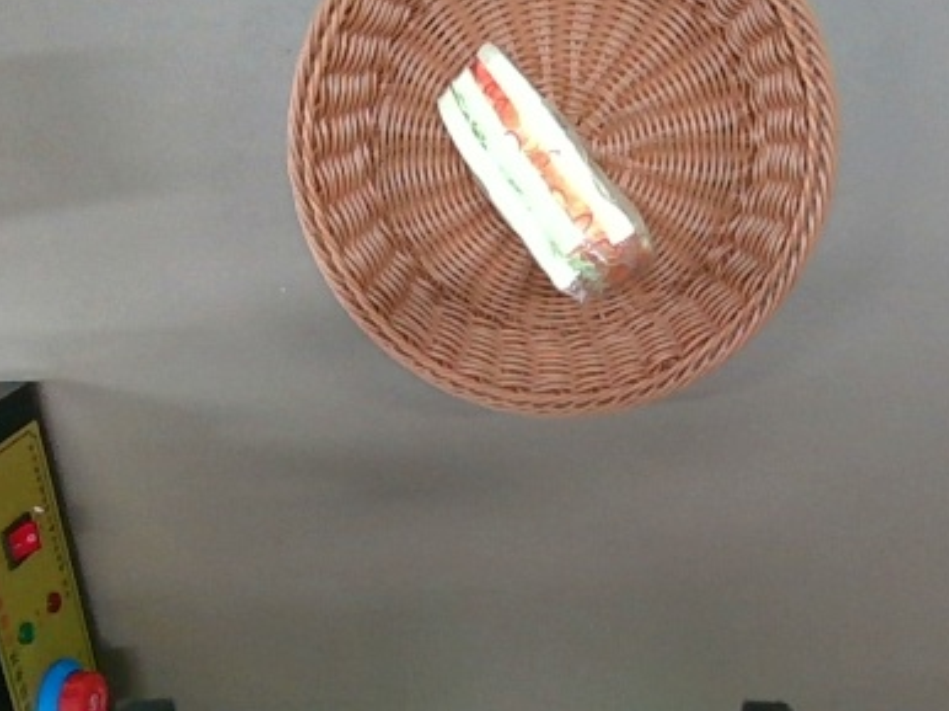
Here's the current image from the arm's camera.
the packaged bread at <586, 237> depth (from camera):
45.9 cm.
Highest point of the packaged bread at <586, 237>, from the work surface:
13.0 cm.
